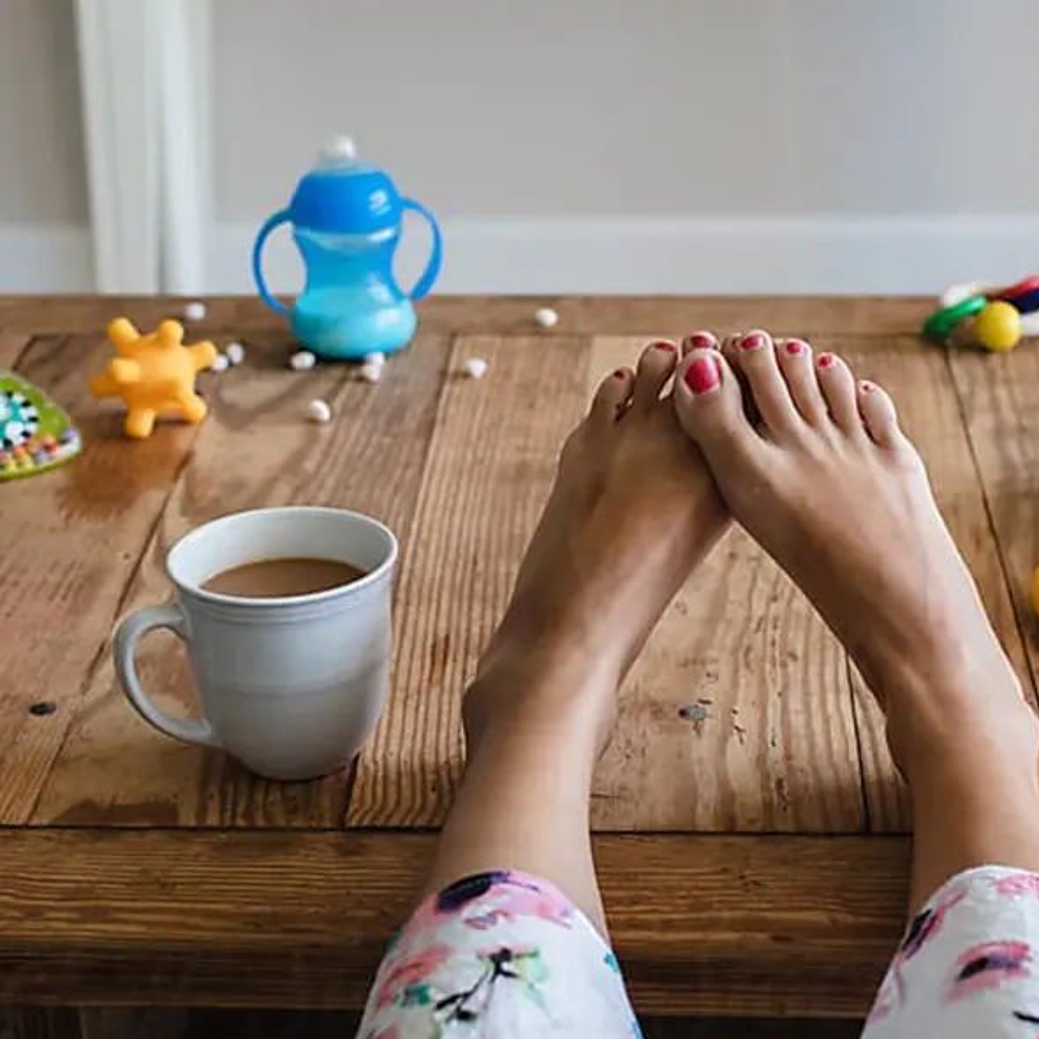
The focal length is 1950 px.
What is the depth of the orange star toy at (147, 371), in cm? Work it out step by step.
Opposite edges: (114, 319), (200, 421)
Physical size ≈ 8.4 cm
Apparent size = √((200 - 114)² + (421 - 319)²) = 133 px
Depth = focal length · physical size / apparent size = 1950 · 8.4 / 133 = 123.2 cm
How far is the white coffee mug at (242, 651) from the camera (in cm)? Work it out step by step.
Opposite edges: (112, 644), (392, 644)
Physical size ≈ 12.1 cm
Apparent size = 392 - 112 = 280 px
Depth = focal length · physical size / apparent size = 1950 · 12.1 / 280 = 84.3 cm
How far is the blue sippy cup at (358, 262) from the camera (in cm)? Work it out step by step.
Opposite edges: (270, 216), (411, 340)
Physical size ≈ 12.8 cm
Apparent size = √((411 - 270)² + (340 - 216)²) = 188 px
Depth = focal length · physical size / apparent size = 1950 · 12.8 / 188 = 132.8 cm
